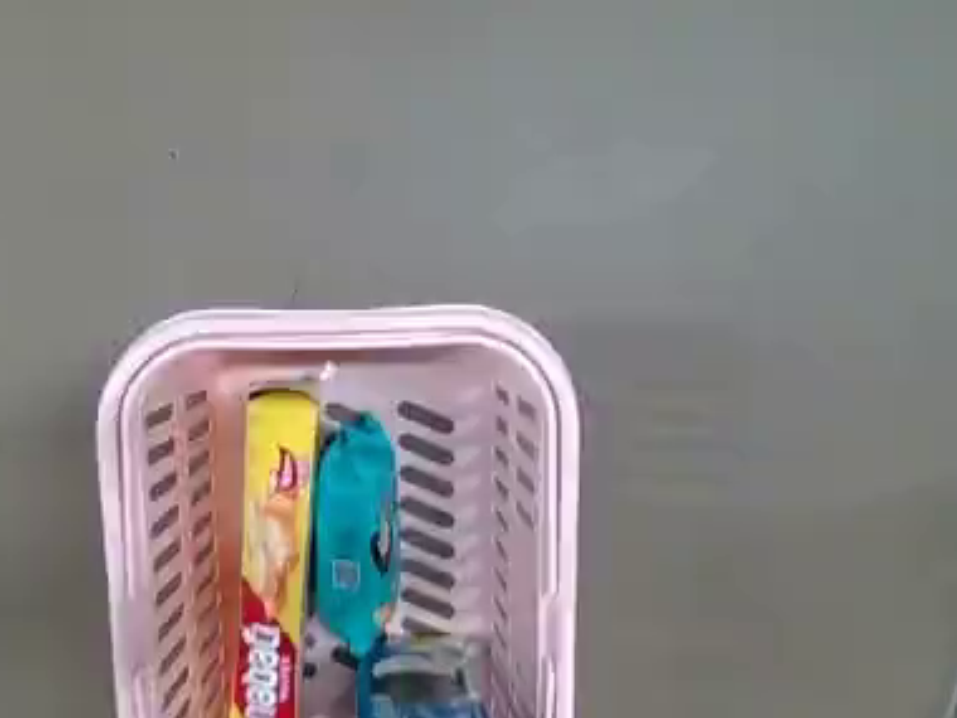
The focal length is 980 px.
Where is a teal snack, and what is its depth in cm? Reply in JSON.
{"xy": [356, 479], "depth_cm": 50.8}
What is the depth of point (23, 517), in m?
0.57
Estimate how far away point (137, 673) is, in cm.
42.8
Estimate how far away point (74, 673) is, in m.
0.58
